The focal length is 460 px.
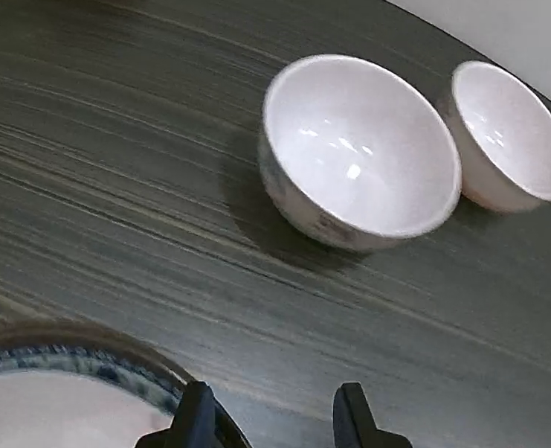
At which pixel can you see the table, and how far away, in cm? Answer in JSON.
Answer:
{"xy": [55, 161], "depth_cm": 24.7}

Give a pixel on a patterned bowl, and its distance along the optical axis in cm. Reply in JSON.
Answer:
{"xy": [356, 153], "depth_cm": 28.6}

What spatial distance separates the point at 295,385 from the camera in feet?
0.761

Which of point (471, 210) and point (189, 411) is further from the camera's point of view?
point (471, 210)

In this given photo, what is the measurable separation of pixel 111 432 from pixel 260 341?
0.301 ft

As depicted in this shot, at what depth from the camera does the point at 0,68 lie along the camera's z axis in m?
0.261

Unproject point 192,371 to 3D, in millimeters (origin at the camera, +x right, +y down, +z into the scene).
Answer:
(-42, 73, 219)

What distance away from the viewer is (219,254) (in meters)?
0.253

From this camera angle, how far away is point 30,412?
17.3 centimetres

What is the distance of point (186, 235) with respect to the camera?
251 millimetres

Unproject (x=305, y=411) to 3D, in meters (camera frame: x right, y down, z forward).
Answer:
(0.016, 0.098, 0.227)

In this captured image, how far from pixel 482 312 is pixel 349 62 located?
0.611 ft

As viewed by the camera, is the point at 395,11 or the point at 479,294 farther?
the point at 395,11

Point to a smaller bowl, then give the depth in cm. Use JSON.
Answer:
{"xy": [512, 138], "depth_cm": 32.8}

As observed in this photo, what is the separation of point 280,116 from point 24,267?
160 millimetres

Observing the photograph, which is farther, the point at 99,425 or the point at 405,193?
the point at 405,193

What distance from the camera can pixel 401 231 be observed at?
0.218 m

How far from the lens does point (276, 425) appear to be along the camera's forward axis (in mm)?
220

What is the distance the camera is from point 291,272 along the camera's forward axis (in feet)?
0.855

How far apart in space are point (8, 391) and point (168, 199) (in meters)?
0.136
